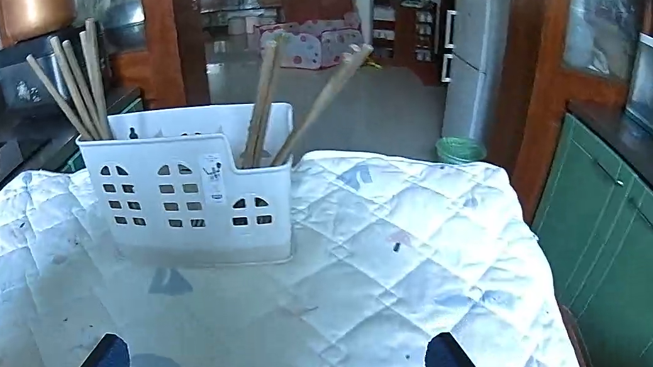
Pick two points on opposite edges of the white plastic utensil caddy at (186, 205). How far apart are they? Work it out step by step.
Real size: about 15.7 cm
Edge pixels: (182, 107), (190, 265)
Size in pixels = sqrt((190 - 182)^2 + (265 - 107)^2) = 158 px
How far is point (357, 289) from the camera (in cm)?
35.1
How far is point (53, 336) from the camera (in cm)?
31.9
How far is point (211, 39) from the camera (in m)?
4.612
